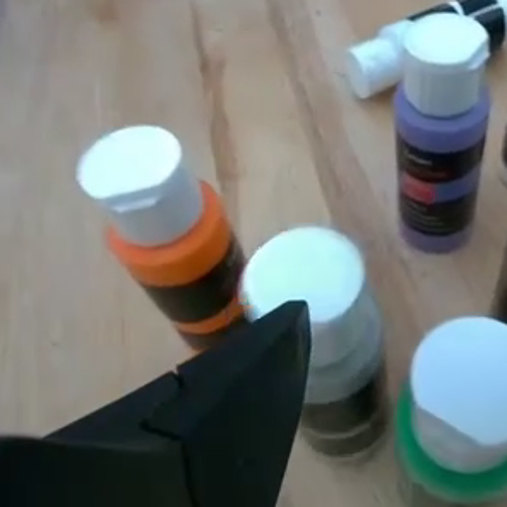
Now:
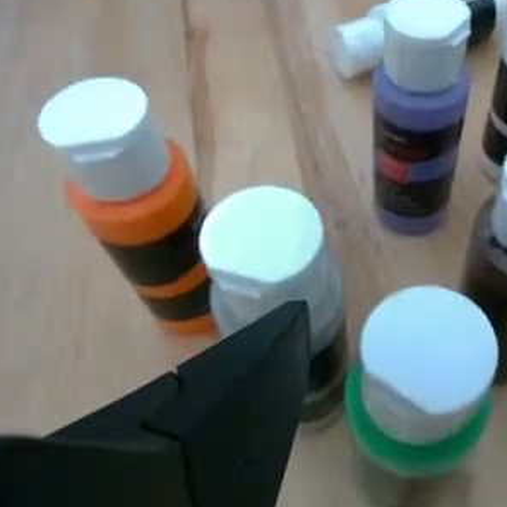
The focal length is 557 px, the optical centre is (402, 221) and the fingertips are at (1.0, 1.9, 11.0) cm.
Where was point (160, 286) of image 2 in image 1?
[197, 323]
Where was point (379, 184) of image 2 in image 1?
[403, 204]
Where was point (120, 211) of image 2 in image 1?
[159, 255]
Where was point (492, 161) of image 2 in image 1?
out of view
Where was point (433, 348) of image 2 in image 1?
[482, 380]
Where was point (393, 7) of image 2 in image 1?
[409, 33]
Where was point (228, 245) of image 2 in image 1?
[273, 289]
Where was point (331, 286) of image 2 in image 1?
[370, 321]
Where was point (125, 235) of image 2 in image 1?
[164, 277]
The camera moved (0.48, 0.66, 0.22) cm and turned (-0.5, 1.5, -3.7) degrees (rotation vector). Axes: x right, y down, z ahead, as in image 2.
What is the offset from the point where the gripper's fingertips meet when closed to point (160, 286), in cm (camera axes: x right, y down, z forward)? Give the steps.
Match in image 1: (197, 323)
Lens distortion: small
Without the rotation = (197, 323) rotated by (0.5, -1.5, 3.7) degrees = (175, 305)
Disparity in y = 305 - 286 = 19 px
Pixels from centre = 305 - 221 = 84 px
Depth = (focal length * move down - pixels from centre * move ahead) / disparity = (557 * 0.66 - 84 * 0.22) / 19 = (367.62 - 18.48) / 19 = 349.14 / 19 = 18.4 cm
Right of the camera = (x - centre x) * depth / focal length = (160 - 402) * 18.4 / 557 = -8.0 cm
Down from the camera = (y - centre y) * depth / focal length = (286 - 221) * 18.4 / 557 = 2.1 cm
From the fingertips = (right, down, depth) - fingertips = (-8.0, 2.1, 18.4) - (1.0, 1.9, 11.0) = (-9.0, 0.2, 7.4) cm
Is that point where the fingertips would close? no
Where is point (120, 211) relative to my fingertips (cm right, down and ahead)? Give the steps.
Match in image 1: (159, 255)
Lens distortion: small
Without the rotation = (159, 255) rotated by (0.5, -1.5, 3.7) degrees = (140, 234)
Disparity in y = 234 - 211 = 23 px
Pixels from centre = 234 - 221 = 13 px
Depth = (focal length * move down - pixels from centre * move ahead) / disparity = (557 * 0.66 - 13 * 0.22) / 23 = (367.62 - 2.86) / 23 = 364.76 / 23 = 15.9 cm
Right of the camera = (x - centre x) * depth / focal length = (120 - 402) * 15.9 / 557 = -8.0 cm
Down from the camera = (y - centre y) * depth / focal length = (211 - 221) * 15.9 / 557 = -0.3 cm
From the fingertips = (right, down, depth) - fingertips = (-8.0, -0.3, 15.9) - (1.0, 1.9, 11.0) = (-9.0, -2.2, 4.9) cm
Is that point where the fingertips would close? no
